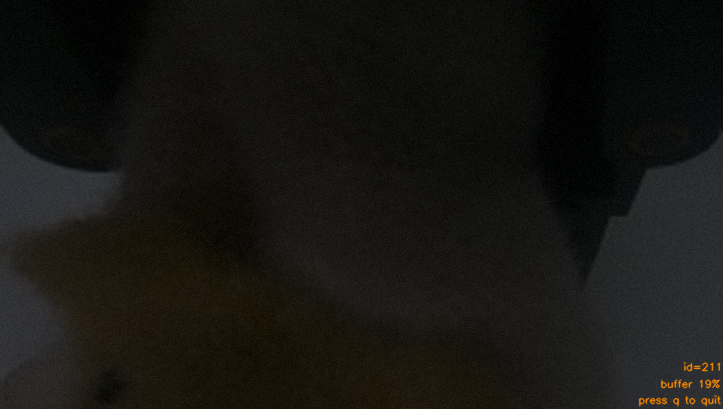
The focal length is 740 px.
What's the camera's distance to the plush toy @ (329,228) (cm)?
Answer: 6.3
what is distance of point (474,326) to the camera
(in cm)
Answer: 6.4
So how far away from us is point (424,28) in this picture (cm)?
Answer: 6.6
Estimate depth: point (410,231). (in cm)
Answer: 6.3
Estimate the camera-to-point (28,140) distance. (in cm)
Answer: 8.3
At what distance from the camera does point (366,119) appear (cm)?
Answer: 6.3
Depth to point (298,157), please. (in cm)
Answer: 6.4
